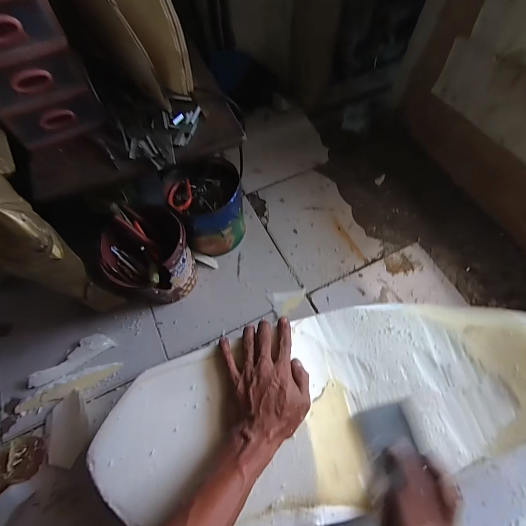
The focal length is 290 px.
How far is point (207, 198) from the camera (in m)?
0.539
